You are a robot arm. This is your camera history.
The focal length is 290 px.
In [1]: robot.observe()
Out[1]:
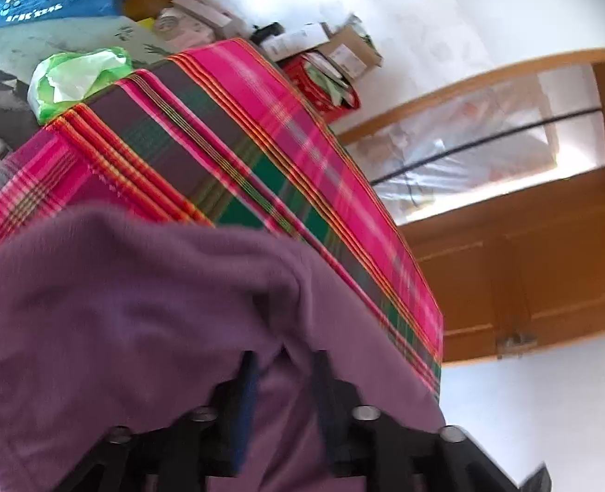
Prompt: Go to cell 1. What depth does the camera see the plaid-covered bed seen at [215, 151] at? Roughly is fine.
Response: The camera is 235 millimeters from the plaid-covered bed seen at [215, 151].

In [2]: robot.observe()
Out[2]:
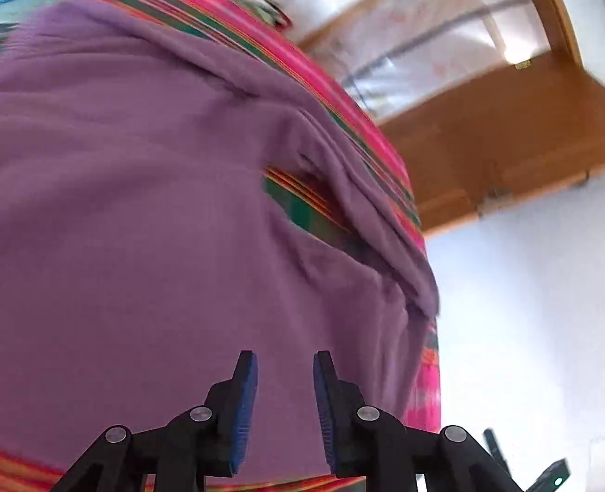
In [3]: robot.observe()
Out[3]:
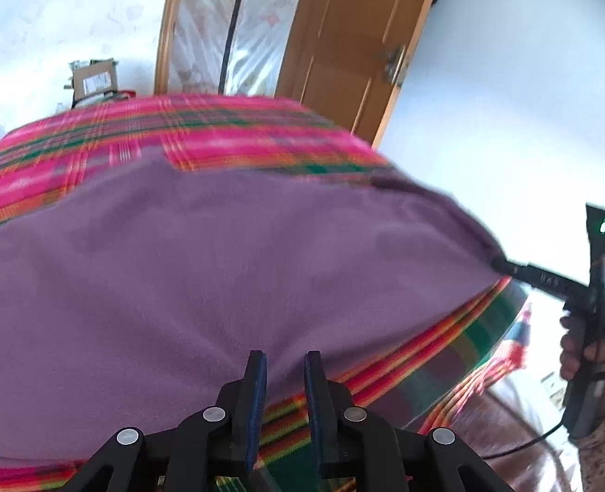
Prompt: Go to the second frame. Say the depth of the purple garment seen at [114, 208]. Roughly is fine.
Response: The camera is 143 millimeters from the purple garment seen at [114, 208].

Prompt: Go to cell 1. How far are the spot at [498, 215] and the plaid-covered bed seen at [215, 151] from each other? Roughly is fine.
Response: About 1732 millimeters.

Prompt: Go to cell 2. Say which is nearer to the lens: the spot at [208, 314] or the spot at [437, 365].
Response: Going with the spot at [208, 314].

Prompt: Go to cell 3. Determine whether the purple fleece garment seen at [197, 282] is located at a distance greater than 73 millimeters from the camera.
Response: Yes.

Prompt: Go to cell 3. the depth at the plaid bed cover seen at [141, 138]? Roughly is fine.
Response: About 355 millimeters from the camera.

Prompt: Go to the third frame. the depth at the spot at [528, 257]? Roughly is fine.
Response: Around 860 millimeters.

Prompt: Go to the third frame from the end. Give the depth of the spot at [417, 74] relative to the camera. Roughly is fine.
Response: The spot at [417, 74] sits about 987 millimeters away.

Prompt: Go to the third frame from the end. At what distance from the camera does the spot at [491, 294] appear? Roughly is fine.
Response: 1124 millimeters.

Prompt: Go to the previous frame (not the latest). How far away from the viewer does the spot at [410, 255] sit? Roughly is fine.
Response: Depth: 327 millimeters.

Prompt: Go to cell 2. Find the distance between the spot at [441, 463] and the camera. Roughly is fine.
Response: I'd say 57 millimeters.

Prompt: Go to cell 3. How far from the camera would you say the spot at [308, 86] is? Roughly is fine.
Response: Close to 1460 millimeters.

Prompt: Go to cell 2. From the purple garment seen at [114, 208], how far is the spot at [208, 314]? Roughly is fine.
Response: Roughly 91 millimeters in a straight line.

